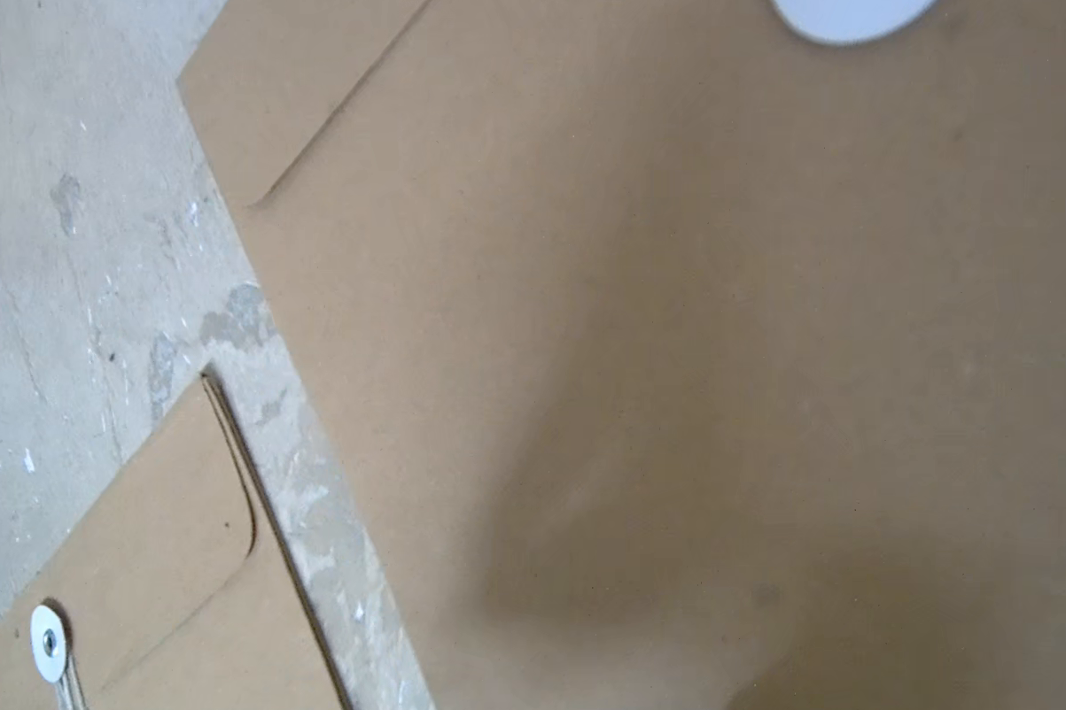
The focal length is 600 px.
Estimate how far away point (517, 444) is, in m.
0.111
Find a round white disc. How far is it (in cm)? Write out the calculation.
Location: (47, 625)
Edges: (48, 606), (48, 682)
Span in pixels = 682 - 606 = 76 px
Real span ~ 2.6 cm
Distance = focal length * real span / span in pixels = 600 * 2.6 / 76 = 20.5 cm
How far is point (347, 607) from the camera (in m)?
0.135
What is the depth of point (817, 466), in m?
0.088
